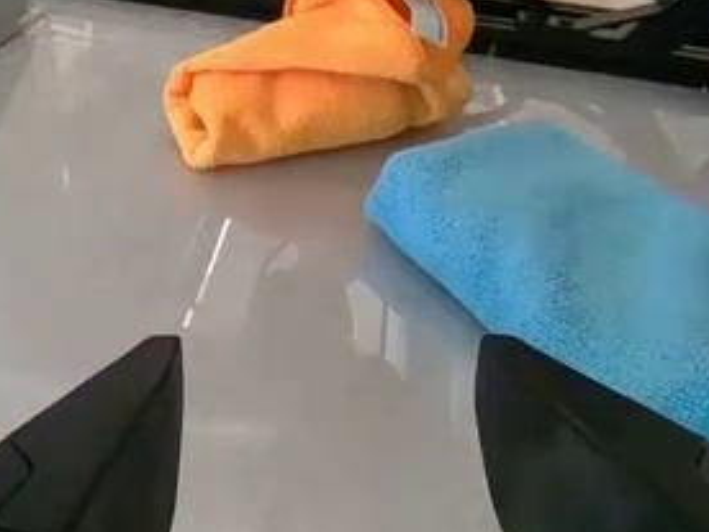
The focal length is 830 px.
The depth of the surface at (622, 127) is 441 mm.
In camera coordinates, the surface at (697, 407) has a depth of 232 mm.
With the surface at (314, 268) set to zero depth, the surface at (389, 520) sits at -85 mm.
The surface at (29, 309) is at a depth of 261 mm.
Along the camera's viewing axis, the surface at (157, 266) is 291 mm out.
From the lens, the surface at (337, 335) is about 276 mm away.
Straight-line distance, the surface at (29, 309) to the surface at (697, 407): 199 mm.
